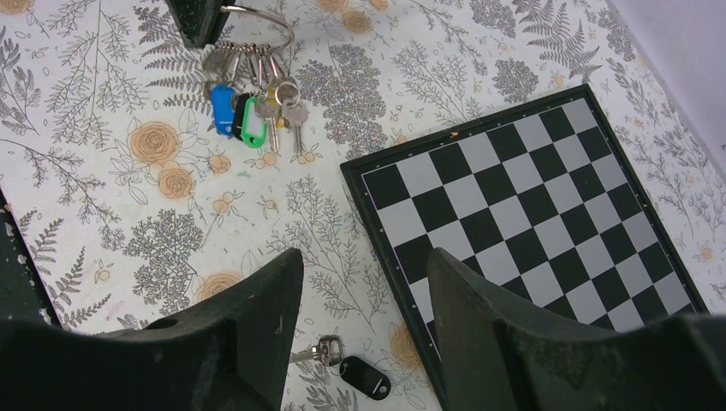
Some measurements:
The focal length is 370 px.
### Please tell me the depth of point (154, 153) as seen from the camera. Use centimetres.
31.8 cm

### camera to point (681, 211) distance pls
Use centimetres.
44.5 cm

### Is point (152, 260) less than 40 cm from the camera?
Yes

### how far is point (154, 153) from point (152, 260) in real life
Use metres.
0.092 m

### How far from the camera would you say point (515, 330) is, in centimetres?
6.6 cm

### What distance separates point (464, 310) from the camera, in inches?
3.7 in

